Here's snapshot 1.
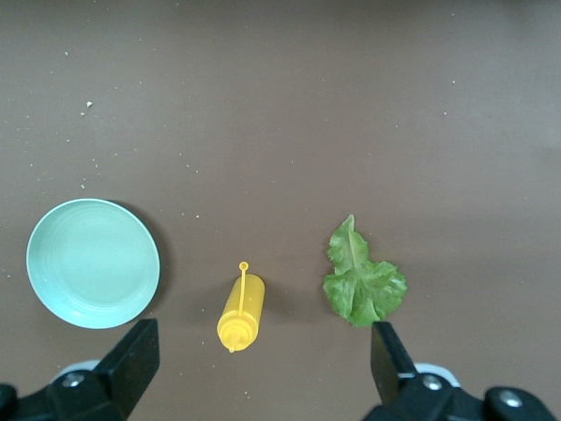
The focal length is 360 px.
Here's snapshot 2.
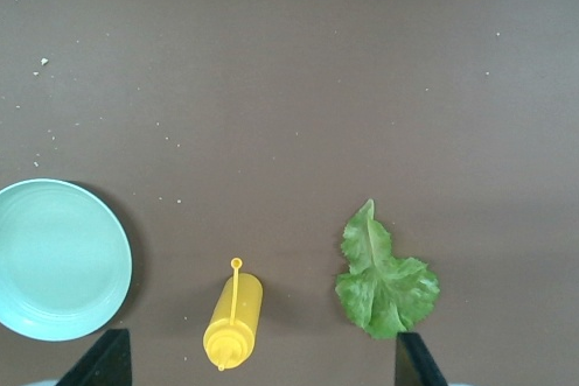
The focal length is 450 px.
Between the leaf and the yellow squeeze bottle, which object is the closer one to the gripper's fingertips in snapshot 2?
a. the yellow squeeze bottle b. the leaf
a
